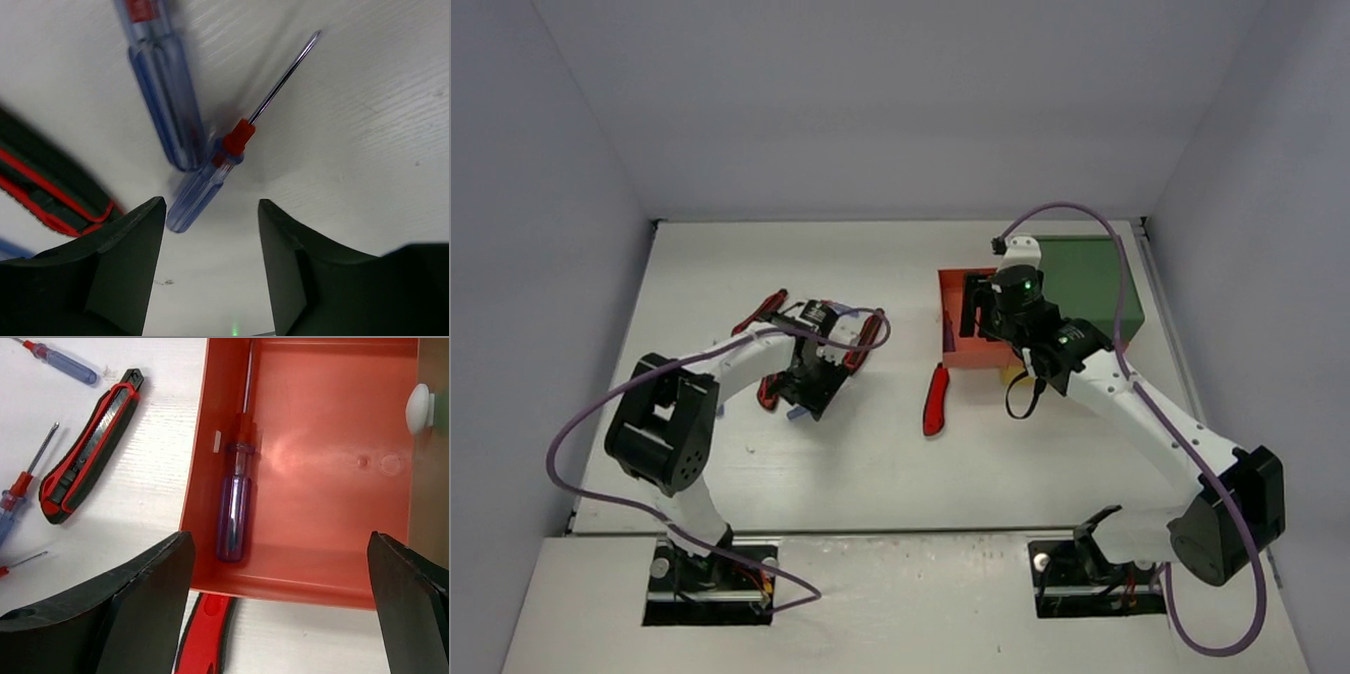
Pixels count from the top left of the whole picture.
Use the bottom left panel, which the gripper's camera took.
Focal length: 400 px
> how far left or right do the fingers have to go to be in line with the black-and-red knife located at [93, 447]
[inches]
6.7 in left
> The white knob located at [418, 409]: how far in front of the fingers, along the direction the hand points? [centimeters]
4.7 cm
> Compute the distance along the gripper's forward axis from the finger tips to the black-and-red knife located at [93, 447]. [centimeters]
18.2 cm
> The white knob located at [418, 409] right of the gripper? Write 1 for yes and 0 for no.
1
